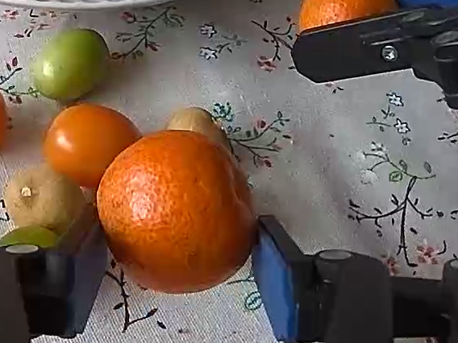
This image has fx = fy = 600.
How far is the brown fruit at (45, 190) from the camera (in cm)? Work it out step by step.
True size ≈ 2.0 cm
Endpoints: (39, 226), (50, 167)
Size in the image = √((50 − 39)² + (226 − 167)²) = 60 px
Depth = focal length × true size / size in the image = 600 × 2.0 / 60 = 20.0 cm
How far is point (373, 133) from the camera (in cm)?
27.0
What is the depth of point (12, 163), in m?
0.226
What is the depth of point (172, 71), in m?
0.273
